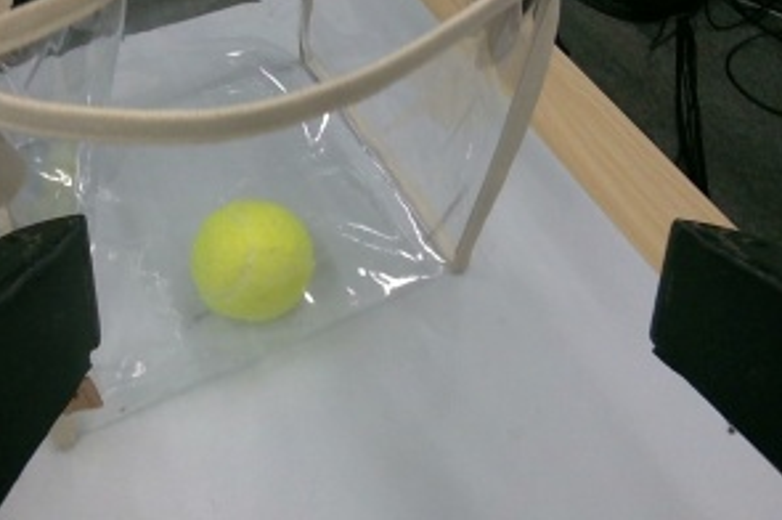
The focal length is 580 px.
Question: Does a 16 cm opening suffice to grasp the tennis ball at pixel (253, 248) across its width?
Answer: Yes

Question: Camera-to-tennis ball at pixel (253, 248) range (centimeters)? Tell me briefly.
Answer: 29.0 cm or so.

Question: What is the distance between the camera and the bag at pixel (274, 72) (centimeters)? Answer in a sentence.
Answer: The depth is 43.8 cm.

